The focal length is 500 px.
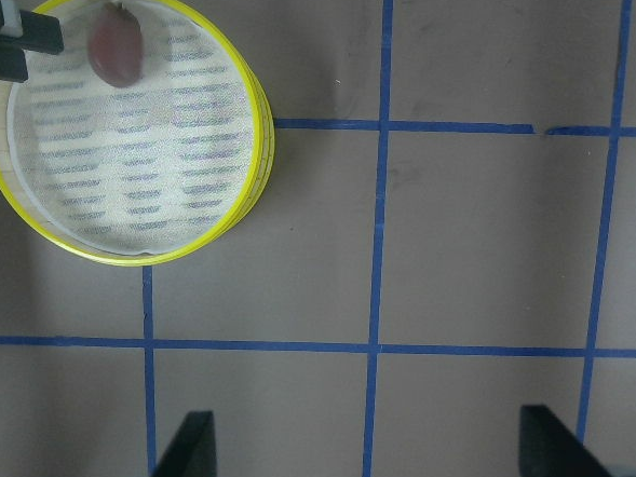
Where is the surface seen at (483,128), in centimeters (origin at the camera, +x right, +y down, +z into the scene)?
(16.8, -11.1, 50.1)

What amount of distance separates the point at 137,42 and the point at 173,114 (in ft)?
0.204

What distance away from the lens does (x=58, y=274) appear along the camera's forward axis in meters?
0.537

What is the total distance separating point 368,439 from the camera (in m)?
0.561

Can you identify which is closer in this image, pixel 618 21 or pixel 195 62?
pixel 195 62

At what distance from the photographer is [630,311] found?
1.739ft

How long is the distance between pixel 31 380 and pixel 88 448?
0.099 metres

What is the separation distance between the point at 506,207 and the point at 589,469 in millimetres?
435

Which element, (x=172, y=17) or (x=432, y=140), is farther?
(x=432, y=140)

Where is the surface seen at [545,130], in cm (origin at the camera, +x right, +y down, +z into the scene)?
(23.2, -11.0, 50.0)

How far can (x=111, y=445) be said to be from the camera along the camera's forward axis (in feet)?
1.867

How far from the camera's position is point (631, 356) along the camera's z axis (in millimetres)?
539

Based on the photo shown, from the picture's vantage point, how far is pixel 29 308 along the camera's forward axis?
54.4 centimetres

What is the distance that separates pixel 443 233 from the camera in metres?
0.521

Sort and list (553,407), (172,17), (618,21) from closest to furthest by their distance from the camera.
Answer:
(172,17), (618,21), (553,407)

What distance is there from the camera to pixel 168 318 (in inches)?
21.35

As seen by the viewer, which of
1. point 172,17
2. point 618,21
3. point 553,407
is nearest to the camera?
point 172,17

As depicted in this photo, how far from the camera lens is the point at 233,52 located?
376 millimetres

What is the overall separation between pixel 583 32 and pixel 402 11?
0.182 meters

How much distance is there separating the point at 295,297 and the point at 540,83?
1.092ft

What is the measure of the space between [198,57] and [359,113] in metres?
0.168

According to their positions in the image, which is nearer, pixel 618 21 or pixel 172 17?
pixel 172 17

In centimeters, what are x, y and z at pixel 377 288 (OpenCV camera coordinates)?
(6.3, 5.4, 53.2)
